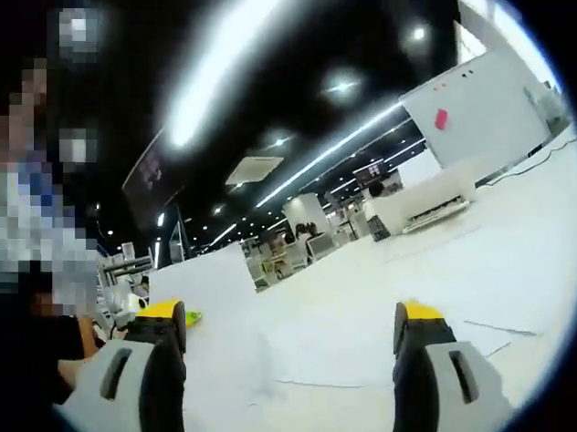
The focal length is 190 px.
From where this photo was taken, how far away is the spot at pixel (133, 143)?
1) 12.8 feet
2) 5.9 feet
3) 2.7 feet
2) 5.9 feet
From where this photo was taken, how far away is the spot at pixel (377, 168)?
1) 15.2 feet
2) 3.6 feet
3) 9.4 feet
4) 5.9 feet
3) 9.4 feet
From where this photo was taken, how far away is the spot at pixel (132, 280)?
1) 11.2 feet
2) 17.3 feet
1) 11.2 feet
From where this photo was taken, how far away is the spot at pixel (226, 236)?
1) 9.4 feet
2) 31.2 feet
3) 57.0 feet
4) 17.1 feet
4) 17.1 feet
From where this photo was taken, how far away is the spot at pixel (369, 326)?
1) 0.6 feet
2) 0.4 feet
1) 0.6 feet
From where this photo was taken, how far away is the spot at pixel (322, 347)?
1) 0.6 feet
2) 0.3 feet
1) 0.6 feet
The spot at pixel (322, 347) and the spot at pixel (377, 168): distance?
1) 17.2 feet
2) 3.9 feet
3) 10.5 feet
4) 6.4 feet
3) 10.5 feet
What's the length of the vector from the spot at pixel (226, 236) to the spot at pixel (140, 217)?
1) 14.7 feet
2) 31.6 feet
1) 14.7 feet
